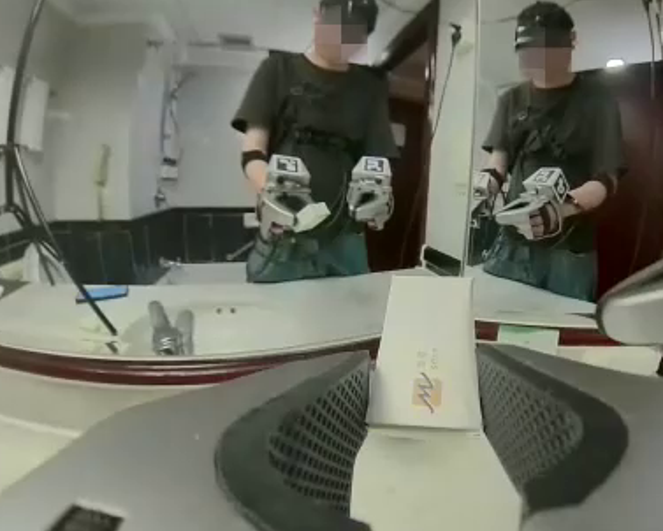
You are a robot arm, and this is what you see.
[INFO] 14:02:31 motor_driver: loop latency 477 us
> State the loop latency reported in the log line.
477 us
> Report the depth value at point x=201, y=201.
2223 mm
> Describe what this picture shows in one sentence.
A gripper holds a small white box in front of a bathroom sink, while mirrors reflect a person in a cap wearing devices on both hands.
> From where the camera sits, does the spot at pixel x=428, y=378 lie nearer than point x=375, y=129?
Yes
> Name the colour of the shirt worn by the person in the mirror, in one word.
Black
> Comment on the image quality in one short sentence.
The image is indoors and fairly bright, but somewhat soft and low in detail.
